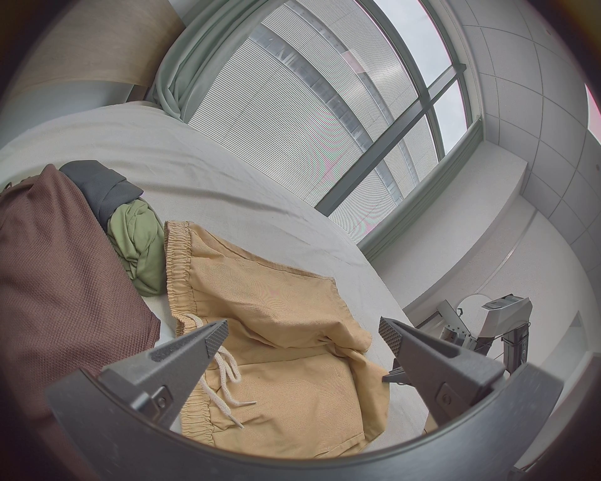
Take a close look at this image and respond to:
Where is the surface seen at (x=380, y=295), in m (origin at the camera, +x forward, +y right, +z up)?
(0.840, 0.460, -0.312)

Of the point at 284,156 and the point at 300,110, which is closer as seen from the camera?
the point at 300,110

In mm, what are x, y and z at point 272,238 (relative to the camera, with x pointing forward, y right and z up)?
(466, -81, 8)

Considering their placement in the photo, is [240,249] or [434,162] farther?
[434,162]

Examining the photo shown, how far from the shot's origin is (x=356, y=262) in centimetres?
98.9

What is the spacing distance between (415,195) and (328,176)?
1.100 metres

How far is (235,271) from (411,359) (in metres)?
0.188

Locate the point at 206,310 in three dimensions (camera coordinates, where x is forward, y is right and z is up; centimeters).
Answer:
(16.3, -10.8, -8.0)

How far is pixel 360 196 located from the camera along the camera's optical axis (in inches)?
60.04

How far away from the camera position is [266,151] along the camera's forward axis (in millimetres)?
1060

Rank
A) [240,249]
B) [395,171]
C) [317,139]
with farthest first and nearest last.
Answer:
[395,171] > [317,139] > [240,249]

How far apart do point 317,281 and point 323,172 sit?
1.139 meters

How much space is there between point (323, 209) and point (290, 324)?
140.6 centimetres

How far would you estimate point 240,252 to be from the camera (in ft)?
0.995

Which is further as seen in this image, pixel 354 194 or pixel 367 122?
pixel 354 194

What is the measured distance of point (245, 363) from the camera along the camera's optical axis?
0.166 meters

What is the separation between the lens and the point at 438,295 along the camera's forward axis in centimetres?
185.2

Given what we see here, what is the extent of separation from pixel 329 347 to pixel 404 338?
26.4cm

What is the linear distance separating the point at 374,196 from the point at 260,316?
172.8 centimetres

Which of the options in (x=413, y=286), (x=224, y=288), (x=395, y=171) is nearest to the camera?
(x=224, y=288)

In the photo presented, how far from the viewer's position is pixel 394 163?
4.550 ft

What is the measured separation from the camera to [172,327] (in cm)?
14.4

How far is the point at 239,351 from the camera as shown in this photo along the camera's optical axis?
0.173 m
